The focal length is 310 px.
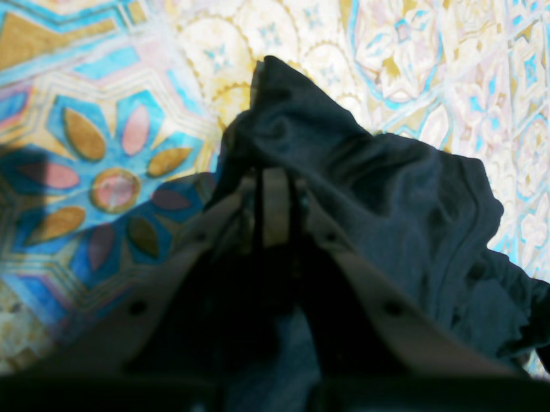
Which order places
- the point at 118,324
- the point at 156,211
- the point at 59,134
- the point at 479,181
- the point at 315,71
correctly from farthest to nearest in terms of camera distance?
the point at 479,181
the point at 315,71
the point at 156,211
the point at 59,134
the point at 118,324

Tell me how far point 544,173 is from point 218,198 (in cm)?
38.1

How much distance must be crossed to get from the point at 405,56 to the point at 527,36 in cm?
17.3

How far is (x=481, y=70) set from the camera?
238 millimetres

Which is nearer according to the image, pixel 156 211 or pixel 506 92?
pixel 156 211

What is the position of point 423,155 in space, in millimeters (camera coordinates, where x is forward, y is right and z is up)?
(193, 91, 31)

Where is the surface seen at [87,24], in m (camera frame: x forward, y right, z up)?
(0.104, -0.063, 0.061)

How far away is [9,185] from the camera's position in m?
0.098

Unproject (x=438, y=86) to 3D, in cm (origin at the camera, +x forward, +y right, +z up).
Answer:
(21.2, 11.1, 8.1)

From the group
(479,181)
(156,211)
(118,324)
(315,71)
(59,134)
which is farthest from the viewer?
(479,181)

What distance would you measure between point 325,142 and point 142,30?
0.091m

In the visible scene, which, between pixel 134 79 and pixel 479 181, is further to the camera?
pixel 479 181

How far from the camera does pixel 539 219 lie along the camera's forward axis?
0.351 metres

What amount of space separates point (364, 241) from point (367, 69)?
96 millimetres

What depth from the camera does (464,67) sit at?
0.225 m

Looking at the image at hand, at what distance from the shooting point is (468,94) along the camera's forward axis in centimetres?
23.3

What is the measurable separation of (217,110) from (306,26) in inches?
2.45

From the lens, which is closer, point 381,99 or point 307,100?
point 307,100

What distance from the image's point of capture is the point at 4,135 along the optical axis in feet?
0.314

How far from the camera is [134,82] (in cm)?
11.3

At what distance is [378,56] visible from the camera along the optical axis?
17.7 centimetres

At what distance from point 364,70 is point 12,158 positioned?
0.538ft

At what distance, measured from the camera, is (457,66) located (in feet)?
0.724
